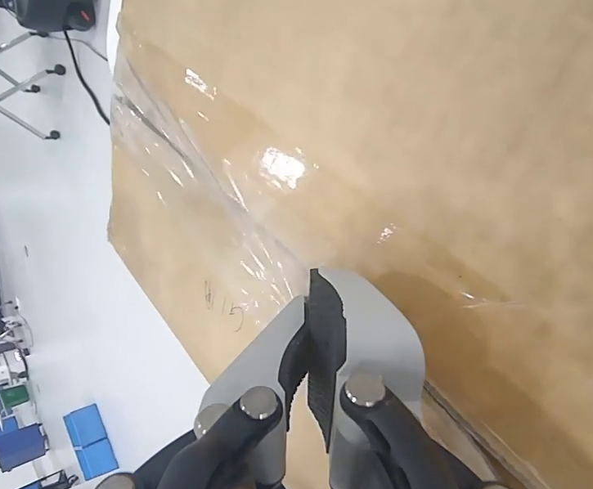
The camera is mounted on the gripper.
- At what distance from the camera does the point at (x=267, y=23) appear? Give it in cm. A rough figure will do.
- 15 cm.
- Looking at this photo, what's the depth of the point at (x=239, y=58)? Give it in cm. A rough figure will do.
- 17 cm.
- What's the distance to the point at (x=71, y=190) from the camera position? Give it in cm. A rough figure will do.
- 259 cm.
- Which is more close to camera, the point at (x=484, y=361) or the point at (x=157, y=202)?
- The point at (x=484, y=361).
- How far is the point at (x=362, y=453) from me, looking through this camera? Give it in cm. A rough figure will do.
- 8 cm.
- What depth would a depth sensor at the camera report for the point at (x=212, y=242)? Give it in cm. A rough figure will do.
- 21 cm.
